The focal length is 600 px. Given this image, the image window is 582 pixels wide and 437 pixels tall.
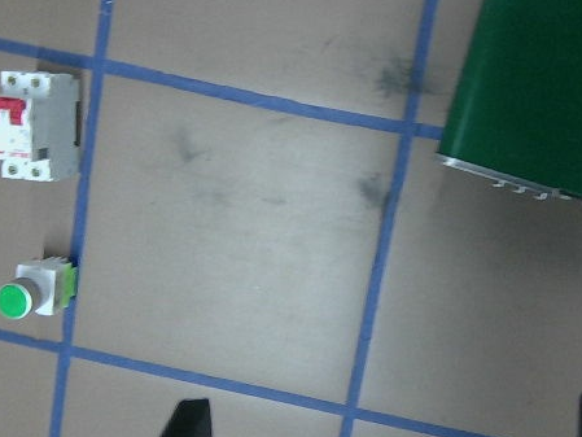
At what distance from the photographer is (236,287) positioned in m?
0.494

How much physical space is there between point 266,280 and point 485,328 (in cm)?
17.9

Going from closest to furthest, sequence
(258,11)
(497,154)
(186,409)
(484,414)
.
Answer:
(186,409) < (497,154) < (258,11) < (484,414)

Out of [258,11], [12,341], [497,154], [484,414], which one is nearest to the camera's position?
[497,154]

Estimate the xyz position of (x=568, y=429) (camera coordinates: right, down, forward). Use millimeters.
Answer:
(225, 172, 477)

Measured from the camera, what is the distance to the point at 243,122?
46.8cm

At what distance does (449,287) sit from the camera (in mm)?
469

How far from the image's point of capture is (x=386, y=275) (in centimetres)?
47.4

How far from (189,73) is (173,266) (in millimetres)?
155

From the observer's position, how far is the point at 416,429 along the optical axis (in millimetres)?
496

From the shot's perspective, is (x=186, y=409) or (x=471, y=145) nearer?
(x=186, y=409)

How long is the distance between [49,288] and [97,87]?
6.27 inches

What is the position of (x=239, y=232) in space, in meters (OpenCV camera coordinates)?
(-0.041, 0.011, 0.485)

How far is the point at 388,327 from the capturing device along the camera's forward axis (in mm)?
482

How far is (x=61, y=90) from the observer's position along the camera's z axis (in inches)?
18.05

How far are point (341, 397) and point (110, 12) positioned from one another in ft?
1.168

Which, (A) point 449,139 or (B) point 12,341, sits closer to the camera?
(A) point 449,139

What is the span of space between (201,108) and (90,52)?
9.6 cm

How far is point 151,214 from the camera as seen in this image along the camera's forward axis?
493 millimetres

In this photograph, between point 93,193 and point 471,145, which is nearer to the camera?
point 471,145

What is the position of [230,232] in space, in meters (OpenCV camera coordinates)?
(-0.048, 0.011, 0.486)

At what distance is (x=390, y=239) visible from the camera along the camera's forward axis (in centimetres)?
46.8

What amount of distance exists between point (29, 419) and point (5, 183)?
205mm
